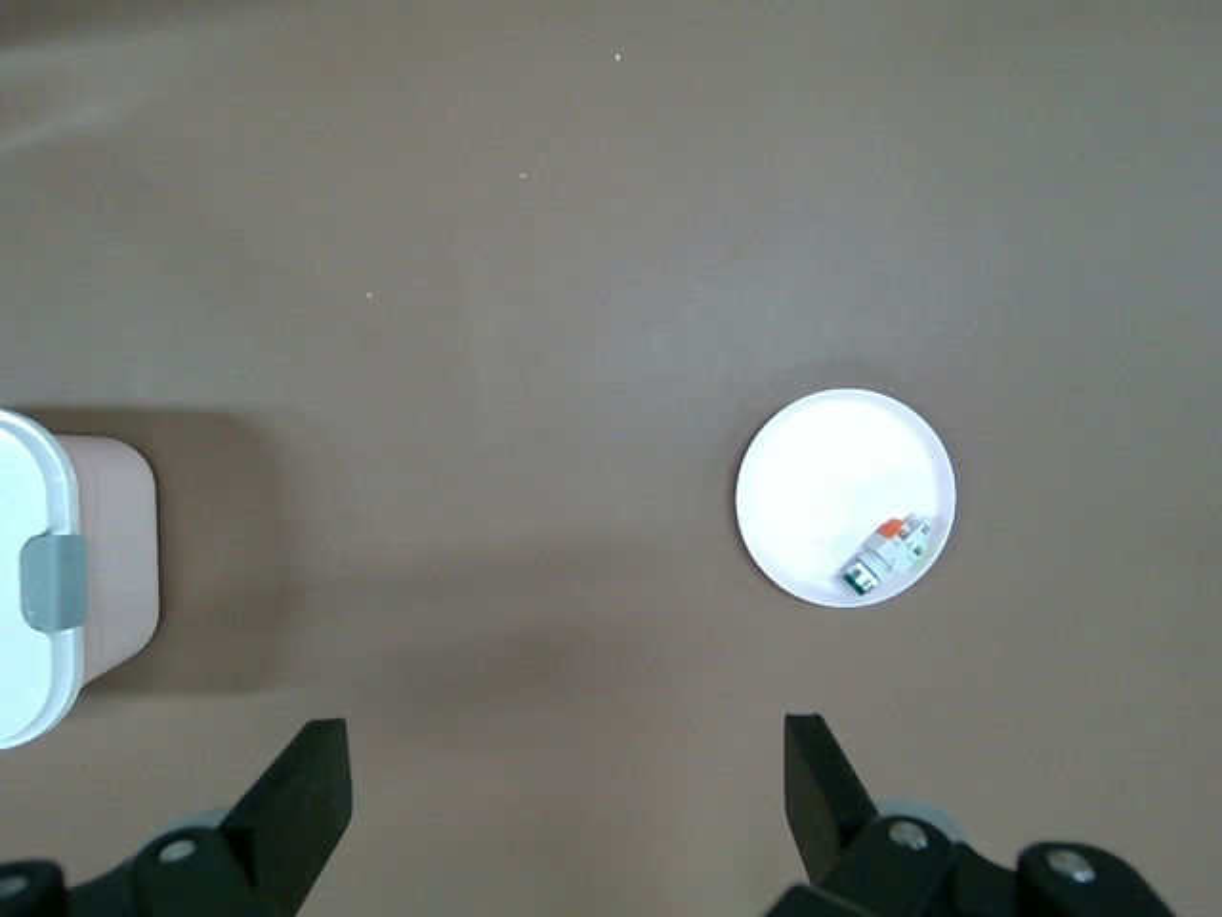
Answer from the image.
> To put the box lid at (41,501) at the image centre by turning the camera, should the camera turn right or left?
left
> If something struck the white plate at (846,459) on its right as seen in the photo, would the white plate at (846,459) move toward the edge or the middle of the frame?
the middle
